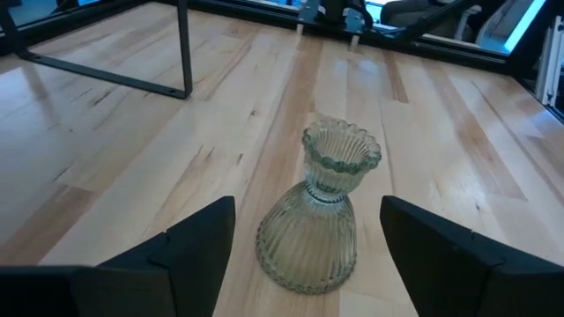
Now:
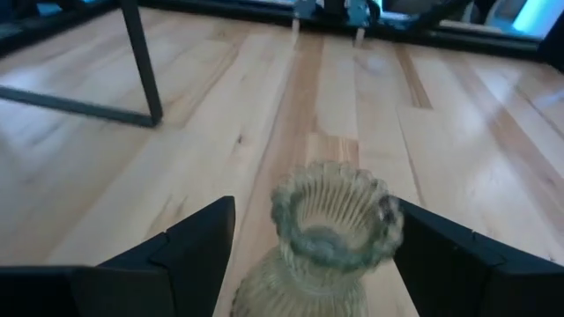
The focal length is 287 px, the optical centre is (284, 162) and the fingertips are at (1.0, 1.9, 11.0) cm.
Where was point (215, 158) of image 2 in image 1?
[234, 124]
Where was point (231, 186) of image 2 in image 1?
[246, 144]
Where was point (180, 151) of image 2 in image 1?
[206, 118]
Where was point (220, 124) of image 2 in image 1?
[237, 101]
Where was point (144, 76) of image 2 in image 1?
[186, 56]
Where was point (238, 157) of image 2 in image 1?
[252, 124]
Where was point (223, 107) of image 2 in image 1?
[239, 89]
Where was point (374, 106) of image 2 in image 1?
[362, 97]
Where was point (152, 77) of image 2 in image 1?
[189, 57]
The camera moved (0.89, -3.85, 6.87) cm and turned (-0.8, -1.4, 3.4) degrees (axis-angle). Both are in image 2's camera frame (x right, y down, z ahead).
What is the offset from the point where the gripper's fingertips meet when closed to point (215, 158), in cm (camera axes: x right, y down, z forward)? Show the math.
Match in image 1: (234, 124)
Lens distortion: small
Corrected for the turn = (234, 124) rotated by (0.8, 1.4, -3.4) degrees = (239, 123)
Shift in y = 123 - 158 = -35 px
Pixels from centre = 123 - 162 = -39 px
Depth = (focal length · move down - pixels from centre · move ahead) / shift = (287 · (-3.85) - (-39) · 6.87) / (-35) = (-1104.95 - (-267.93)) / (-35) = -837.02 / (-35) = 23.9 cm
Right of the camera = (x - centre x) · depth / focal length = (215 - 284) · 23.9 / 287 = -5.7 cm
Down from the camera = (y - centre y) · depth / focal length = (158 - 162) · 23.9 / 287 = -0.3 cm
From the fingertips = (right, down, depth) - fingertips = (-5.7, -0.3, 23.9) - (1.0, 1.9, 11.0) = (-6.7, -2.2, 12.9) cm
Would the fingertips close on that exact spot? no
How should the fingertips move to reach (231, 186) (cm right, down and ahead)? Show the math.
Match in image 1: (246, 144)
Lens distortion: small
Corrected for the turn = (246, 144) rotated by (0.8, 1.4, -3.4) degrees = (252, 142)
Shift in y = 142 - 186 = -44 px
Pixels from centre = 142 - 162 = -20 px
Depth = (focal length · move down - pixels from centre · move ahead) / shift = (287 · (-3.85) - (-20) · 6.87) / (-44) = (-1104.95 - (-137.4)) / (-44) = -967.55 / (-44) = 22.0 cm
Right of the camera = (x - centre x) · depth / focal length = (231 - 284) · 22.0 / 287 = -4.1 cm
Down from the camera = (y - centre y) · depth / focal length = (186 - 162) · 22.0 / 287 = 1.8 cm
From the fingertips = (right, down, depth) - fingertips = (-4.1, 1.8, 22.0) - (1.0, 1.9, 11.0) = (-5.1, -0.1, 11.0) cm
Would the fingertips close on that exact spot? no
